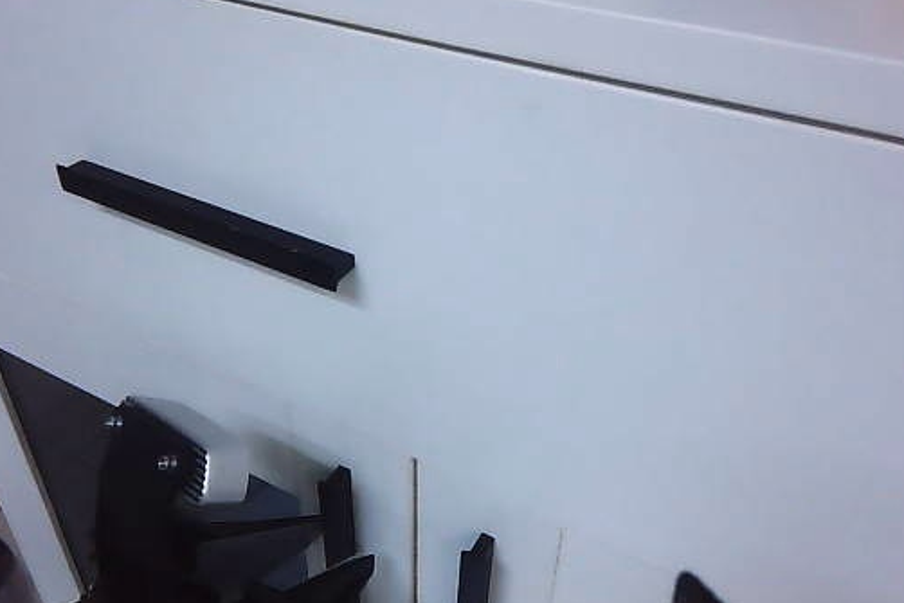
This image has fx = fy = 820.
Q: To turn away from the horizontal black handle, should the wrist camera pan left or right?
A: right
Q: Were the horizontal black handle dragged directly toward the gripper, would it drift right or left in this view?
A: right
